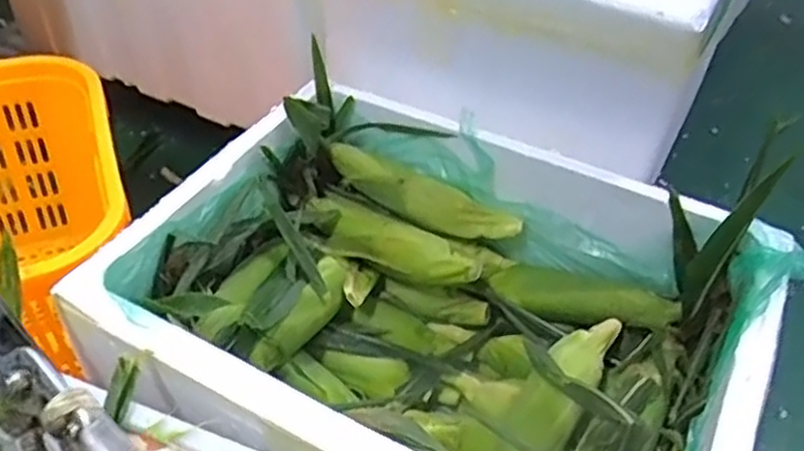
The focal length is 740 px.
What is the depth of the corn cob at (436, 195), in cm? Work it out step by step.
Opposite edges: (329, 150), (519, 233)
Real size ≈ 25.6 cm
Apparent size = √((519 − 329)² + (233 − 150)²) = 207 px
Distance from the camera = focal length × real size / apparent size = 740 × 25.6 / 207 = 91.5 cm
